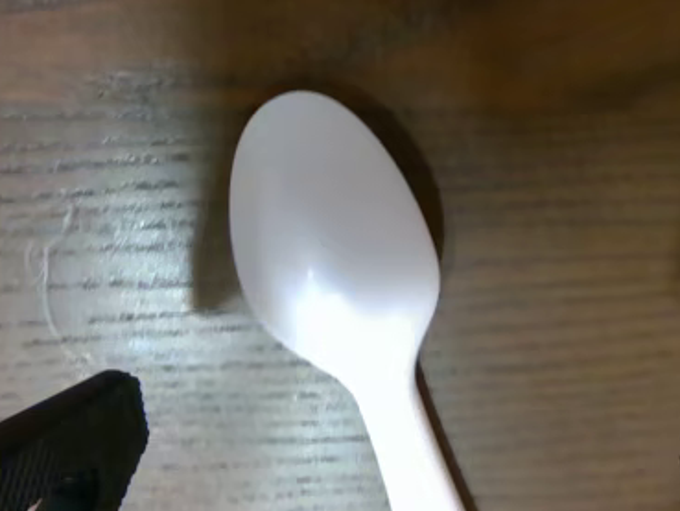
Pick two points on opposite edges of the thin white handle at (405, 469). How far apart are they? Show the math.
Real span ~ 1.4 cm
Opposite edges: (383, 479), (441, 455)
Span in pixels = sqrt((441 - 383)**2 + (479 - 455)**2) = 63 px
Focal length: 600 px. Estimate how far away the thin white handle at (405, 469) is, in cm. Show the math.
Distance from the camera = focal length * real span / span in pixels = 600 * 1.4 / 63 = 13.3 cm
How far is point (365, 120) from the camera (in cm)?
10.0
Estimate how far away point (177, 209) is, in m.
0.104
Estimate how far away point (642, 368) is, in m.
0.121
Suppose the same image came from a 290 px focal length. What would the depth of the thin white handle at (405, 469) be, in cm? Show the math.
Distance from the camera = focal length * real span / span in pixels = 290 * 1.4 / 63 = 6.4 cm
